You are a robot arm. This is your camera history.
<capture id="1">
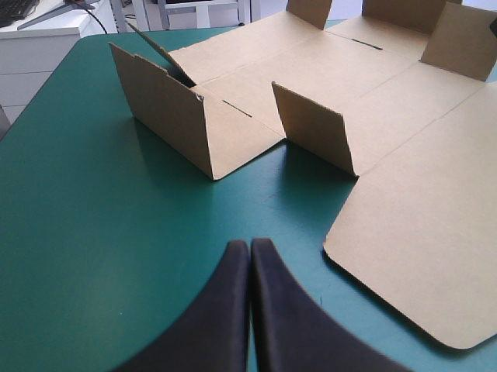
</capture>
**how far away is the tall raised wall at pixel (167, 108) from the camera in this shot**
Roughly 0.377 m from the viewpoint.

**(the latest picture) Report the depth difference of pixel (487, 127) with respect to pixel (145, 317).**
Pixel (487, 127) is farther by 0.147 m.

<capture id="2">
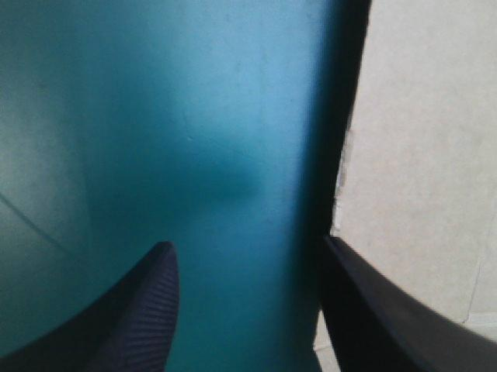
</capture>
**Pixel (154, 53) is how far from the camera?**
About 0.140 m.

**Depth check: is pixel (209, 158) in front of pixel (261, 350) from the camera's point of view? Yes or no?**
Yes.

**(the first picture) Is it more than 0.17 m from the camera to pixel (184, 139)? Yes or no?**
Yes.

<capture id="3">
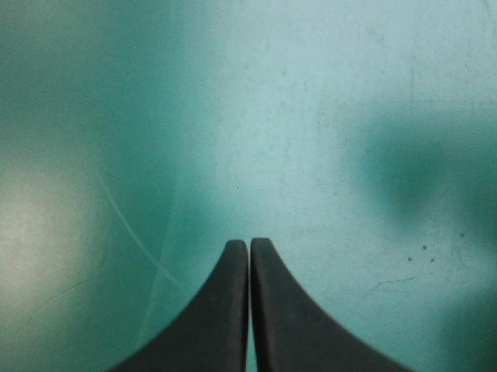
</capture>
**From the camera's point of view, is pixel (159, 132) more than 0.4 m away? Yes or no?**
No.

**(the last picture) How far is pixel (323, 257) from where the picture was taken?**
Roughly 0.249 m from the viewpoint.

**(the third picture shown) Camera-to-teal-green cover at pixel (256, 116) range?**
Looks like 0.243 m.

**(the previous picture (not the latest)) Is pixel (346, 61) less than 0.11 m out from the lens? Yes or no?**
No.

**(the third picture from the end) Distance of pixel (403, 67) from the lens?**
Somewhere near 0.531 m.

